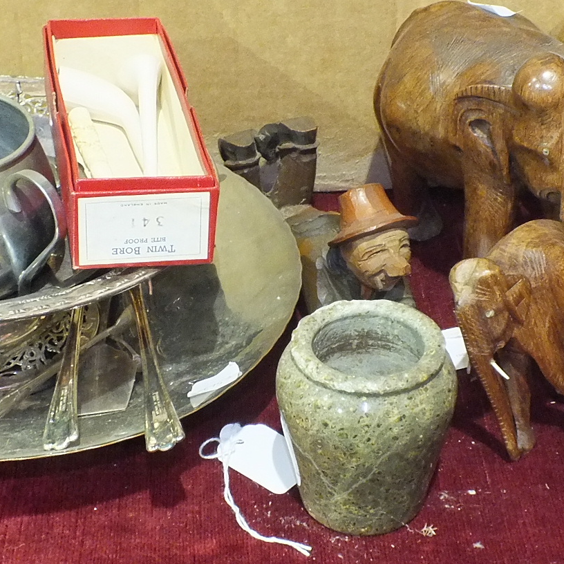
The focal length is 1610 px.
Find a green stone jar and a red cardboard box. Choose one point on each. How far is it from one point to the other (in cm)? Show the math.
Green stone jar: pixel (366, 411), depth ~ 78.3 cm
Red cardboard box: pixel (119, 155), depth ~ 90.5 cm
Offset across the image ~ 18.4 cm
Depth offset = 90.5 - 78.3 = 12.2 cm
Straight-line distance = sqrt(offset across the image**2 + depth offset**2) = sqrt(18.4**2 + 12.2**2) = 22.1 cm
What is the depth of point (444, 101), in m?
0.954
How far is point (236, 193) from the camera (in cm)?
103.4
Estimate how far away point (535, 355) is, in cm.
86.4
